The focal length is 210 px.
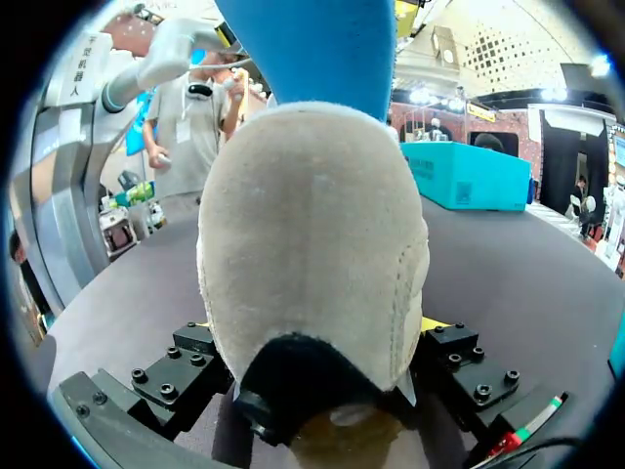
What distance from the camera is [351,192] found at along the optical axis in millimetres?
46

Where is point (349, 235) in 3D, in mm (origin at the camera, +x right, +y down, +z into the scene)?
(5, -1, 48)

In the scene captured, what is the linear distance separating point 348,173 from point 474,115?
6442 mm

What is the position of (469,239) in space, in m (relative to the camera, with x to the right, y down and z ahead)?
(0.204, -0.001, 0.243)

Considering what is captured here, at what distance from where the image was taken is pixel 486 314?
0.399 ft

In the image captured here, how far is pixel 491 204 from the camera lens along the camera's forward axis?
0.358 metres

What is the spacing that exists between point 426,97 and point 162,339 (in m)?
6.121

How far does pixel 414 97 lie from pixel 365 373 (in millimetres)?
5984

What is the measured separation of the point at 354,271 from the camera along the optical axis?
0.048 meters

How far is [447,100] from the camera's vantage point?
12.566 ft

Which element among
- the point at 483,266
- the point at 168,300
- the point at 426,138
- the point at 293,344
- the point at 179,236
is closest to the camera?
the point at 293,344

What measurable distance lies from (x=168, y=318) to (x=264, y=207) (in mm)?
170

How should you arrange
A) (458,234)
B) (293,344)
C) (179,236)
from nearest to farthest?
(293,344)
(458,234)
(179,236)

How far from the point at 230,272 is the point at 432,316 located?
0.471 ft

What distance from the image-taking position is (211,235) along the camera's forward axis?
50mm

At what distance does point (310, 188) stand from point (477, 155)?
445mm

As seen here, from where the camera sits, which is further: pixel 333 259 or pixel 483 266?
pixel 483 266

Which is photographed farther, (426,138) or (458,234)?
(426,138)

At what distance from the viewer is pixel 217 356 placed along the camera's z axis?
61 mm

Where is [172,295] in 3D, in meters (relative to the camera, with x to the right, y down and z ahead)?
(-0.157, 0.056, 0.162)

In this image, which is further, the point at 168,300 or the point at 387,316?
the point at 168,300

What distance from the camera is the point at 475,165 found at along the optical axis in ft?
1.062

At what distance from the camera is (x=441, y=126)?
415.3cm
